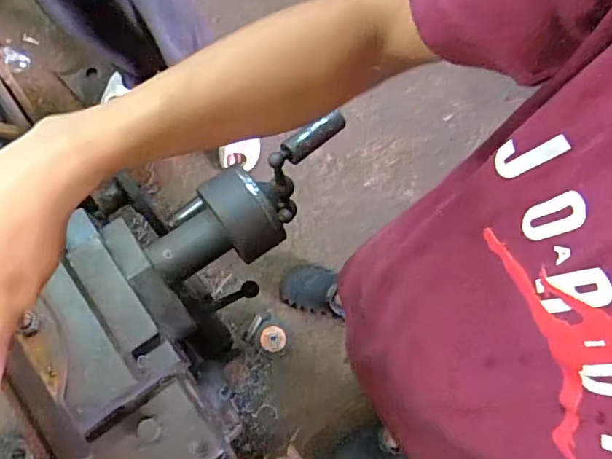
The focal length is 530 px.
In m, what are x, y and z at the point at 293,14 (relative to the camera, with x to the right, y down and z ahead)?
(-0.008, -0.143, 0.351)

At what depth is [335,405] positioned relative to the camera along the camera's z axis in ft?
4.540

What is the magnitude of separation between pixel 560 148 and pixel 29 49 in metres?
1.812

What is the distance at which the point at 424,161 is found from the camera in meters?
1.586

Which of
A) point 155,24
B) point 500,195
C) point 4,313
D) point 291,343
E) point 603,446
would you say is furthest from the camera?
point 291,343

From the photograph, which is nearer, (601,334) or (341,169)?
(601,334)

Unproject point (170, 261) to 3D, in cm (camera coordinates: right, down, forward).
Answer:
(-15.1, 3.5, 58.3)

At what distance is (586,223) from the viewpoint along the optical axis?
27.6 centimetres

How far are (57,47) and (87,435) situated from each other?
1.542m

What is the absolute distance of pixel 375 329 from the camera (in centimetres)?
58.5

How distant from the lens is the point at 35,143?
277 mm

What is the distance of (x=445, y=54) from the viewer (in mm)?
333

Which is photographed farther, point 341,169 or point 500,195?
point 341,169

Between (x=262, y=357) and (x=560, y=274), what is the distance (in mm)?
1169

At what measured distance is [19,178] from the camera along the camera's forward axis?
10.54 inches

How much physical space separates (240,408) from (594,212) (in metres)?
1.216

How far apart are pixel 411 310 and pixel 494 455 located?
0.139 metres

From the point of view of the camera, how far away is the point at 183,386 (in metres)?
0.569

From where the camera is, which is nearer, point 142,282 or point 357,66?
point 357,66

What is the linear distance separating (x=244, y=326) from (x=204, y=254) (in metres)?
0.839

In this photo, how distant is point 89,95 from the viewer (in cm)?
158.5

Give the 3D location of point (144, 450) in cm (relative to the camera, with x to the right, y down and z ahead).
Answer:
(-16.5, 22.7, 53.9)

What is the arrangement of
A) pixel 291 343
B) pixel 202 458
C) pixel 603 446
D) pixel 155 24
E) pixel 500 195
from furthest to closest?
pixel 291 343 → pixel 155 24 → pixel 202 458 → pixel 500 195 → pixel 603 446
